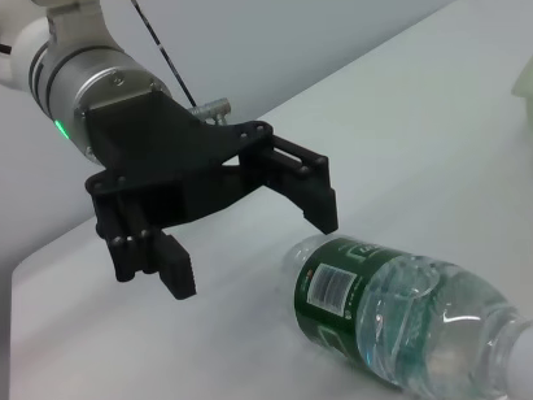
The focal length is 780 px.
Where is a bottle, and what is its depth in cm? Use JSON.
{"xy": [416, 318], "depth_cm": 34.2}
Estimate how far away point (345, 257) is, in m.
0.391
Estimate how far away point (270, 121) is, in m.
0.838
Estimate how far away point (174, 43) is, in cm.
86.8
